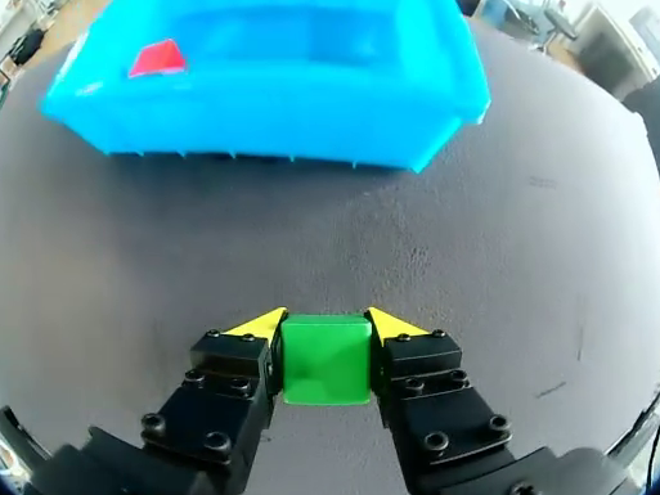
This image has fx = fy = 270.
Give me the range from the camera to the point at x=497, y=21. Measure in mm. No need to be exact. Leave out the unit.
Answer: 993
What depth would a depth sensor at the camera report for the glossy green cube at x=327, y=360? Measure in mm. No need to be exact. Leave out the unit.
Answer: 91
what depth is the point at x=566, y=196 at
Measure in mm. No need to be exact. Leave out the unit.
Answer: 155
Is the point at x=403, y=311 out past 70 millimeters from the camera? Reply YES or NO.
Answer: YES
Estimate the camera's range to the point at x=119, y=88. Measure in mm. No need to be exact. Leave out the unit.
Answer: 74
